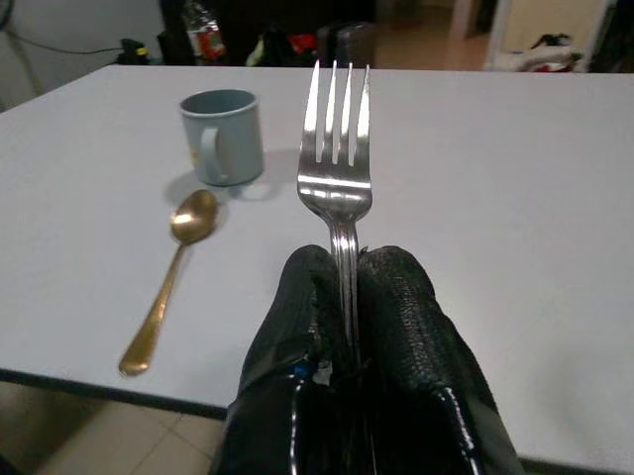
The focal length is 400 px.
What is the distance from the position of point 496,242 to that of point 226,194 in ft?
0.820

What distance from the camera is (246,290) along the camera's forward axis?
0.960 ft

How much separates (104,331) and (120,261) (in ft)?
0.240

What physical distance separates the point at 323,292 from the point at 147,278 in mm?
268

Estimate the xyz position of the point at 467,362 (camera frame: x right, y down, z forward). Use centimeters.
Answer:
(2.3, 2.0, 6.2)

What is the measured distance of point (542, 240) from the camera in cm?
32.4

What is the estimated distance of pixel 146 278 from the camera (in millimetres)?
307

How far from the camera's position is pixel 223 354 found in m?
0.249

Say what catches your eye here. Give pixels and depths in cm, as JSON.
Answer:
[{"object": "silver fork", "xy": [335, 189], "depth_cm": 12.1}]

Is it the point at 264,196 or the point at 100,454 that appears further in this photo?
the point at 100,454

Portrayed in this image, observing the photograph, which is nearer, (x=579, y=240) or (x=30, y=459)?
(x=579, y=240)

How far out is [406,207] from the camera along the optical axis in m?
0.370

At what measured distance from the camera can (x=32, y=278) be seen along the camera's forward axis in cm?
31.4

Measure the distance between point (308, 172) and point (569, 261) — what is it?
0.864 ft

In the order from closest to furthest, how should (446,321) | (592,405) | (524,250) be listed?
(446,321) < (592,405) < (524,250)

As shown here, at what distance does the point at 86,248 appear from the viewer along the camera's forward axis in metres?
0.341

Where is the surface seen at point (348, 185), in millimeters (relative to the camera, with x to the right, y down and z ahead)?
(10, -14, 120)

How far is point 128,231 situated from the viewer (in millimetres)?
358
